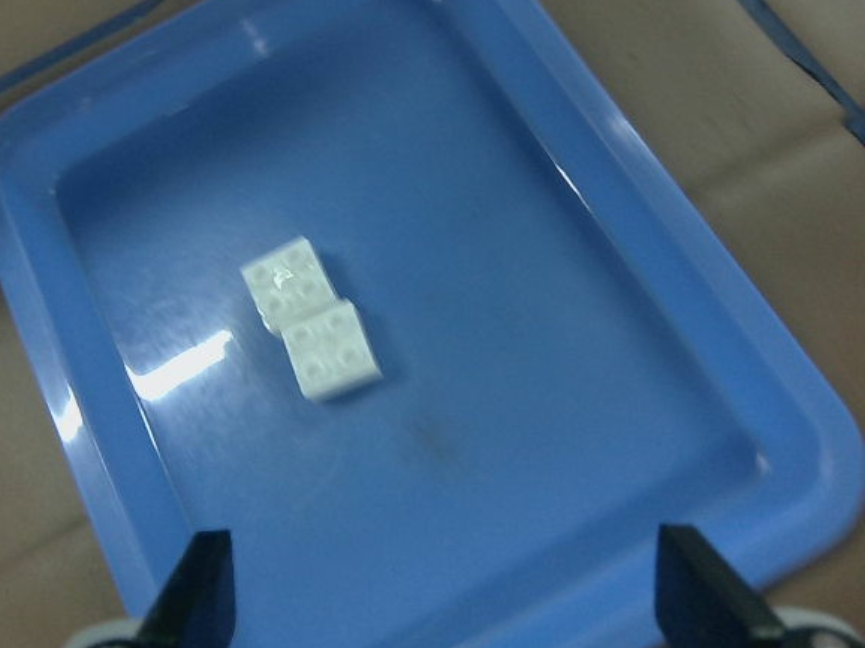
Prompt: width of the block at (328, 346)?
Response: 3.2 cm.

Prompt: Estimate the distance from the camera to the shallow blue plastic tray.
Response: 33.8 cm.

